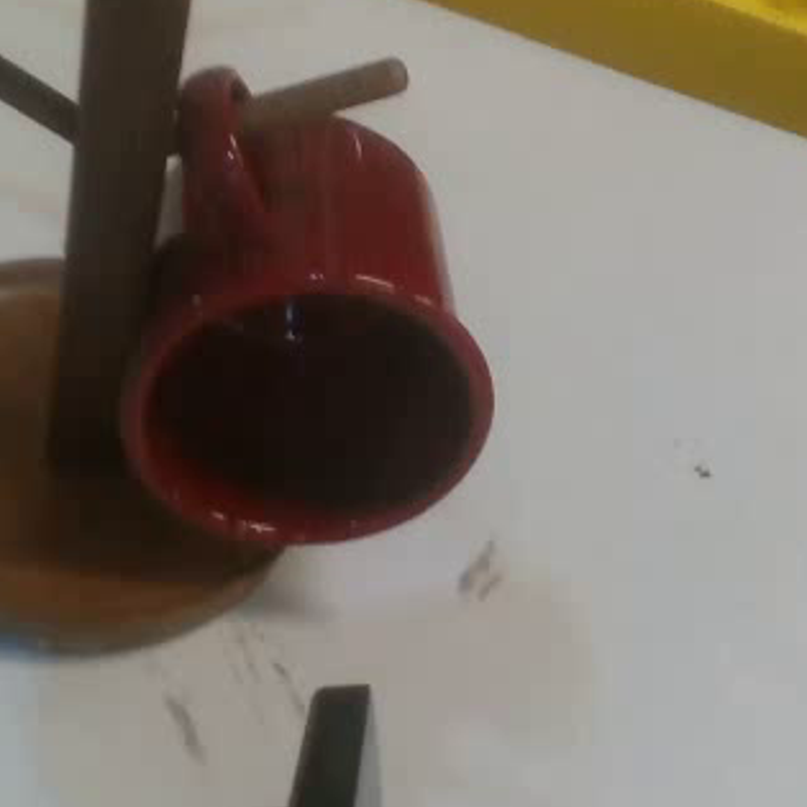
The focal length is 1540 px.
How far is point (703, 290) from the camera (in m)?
0.625
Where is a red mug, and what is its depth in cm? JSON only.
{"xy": [311, 395], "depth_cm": 48.7}
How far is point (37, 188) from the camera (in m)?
0.568
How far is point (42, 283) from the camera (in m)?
0.510
